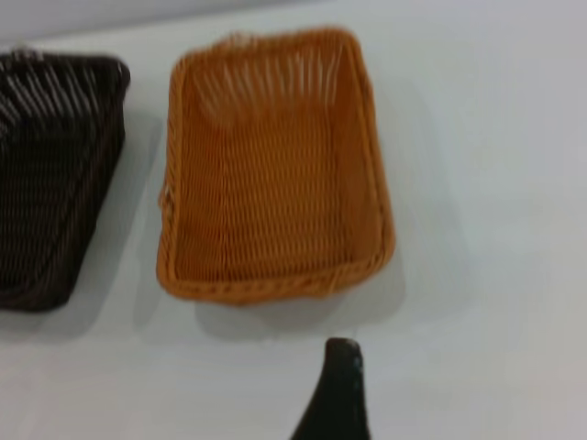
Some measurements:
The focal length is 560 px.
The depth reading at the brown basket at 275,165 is 58.4cm.
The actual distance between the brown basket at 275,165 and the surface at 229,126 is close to 7.7cm.
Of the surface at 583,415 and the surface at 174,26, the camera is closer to the surface at 583,415.
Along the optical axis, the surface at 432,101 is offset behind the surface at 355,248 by 8.7cm.
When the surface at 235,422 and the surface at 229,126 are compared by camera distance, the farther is the surface at 229,126.
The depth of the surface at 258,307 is 51.4cm.
